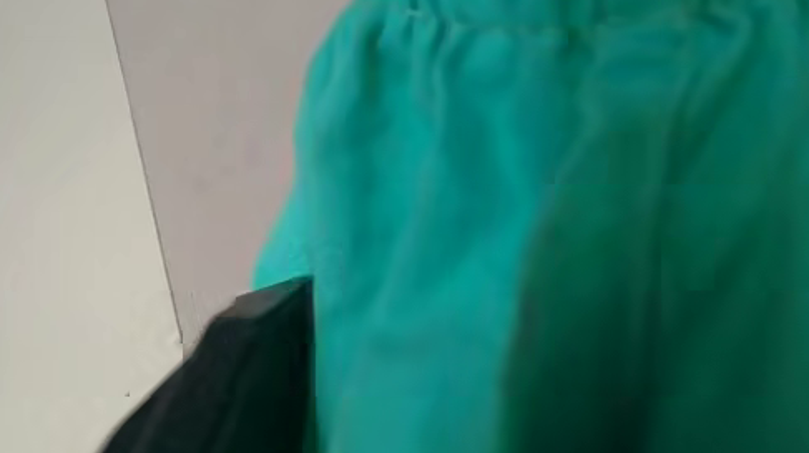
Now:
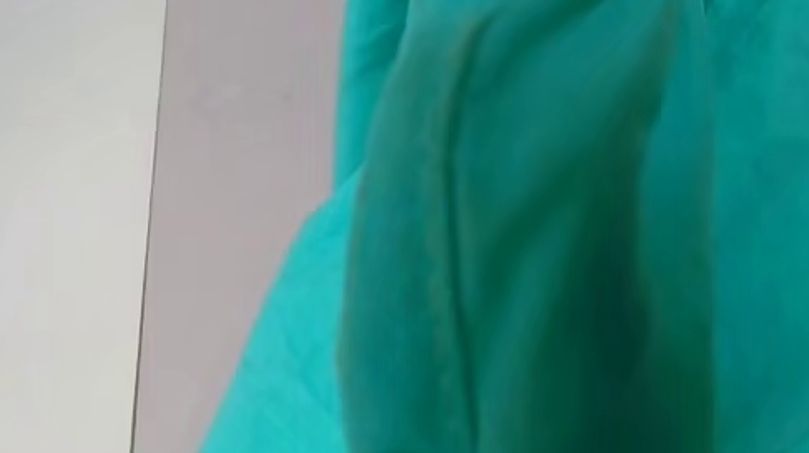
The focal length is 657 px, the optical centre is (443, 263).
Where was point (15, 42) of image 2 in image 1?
[5, 167]
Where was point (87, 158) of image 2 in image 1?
[97, 253]
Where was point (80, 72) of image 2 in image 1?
[68, 178]
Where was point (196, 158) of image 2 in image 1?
[188, 225]
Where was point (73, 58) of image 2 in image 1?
[58, 168]
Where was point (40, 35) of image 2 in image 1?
[24, 155]
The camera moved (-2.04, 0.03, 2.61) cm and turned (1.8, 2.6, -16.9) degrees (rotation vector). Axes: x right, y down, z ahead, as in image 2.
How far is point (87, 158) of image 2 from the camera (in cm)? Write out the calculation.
In image 1: (97, 253)
Lens distortion: small
With the camera's turn undone = (97, 253) rotated by (-1.8, -2.6, 16.9) degrees = (75, 166)
Disparity in x = 75 − 87 = -12 px
Pixels from centre = 75 − 443 = -368 px
Depth = (focal length × move right − pixels from centre × move ahead) / disparity = (657 × (-2.04) − (-368) × 2.61) / (-12) = (-1340.28 − (-960.48)) / (-12) = -379.8 / (-12) = 31.7 cm
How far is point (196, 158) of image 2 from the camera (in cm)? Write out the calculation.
In image 1: (188, 225)
Lens distortion: small
With the camera's turn undone = (188, 225) rotated by (-1.8, -2.6, 16.9) degrees = (174, 167)
Disparity in x = 174 − 196 = -22 px
Pixels from centre = 174 − 443 = -269 px
Depth = (focal length × move right − pixels from centre × move ahead) / disparity = (657 × (-2.04) − (-269) × 2.61) / (-22) = (-1340.28 − (-702.09)) / (-22) = -638.19 / (-22) = 29.0 cm
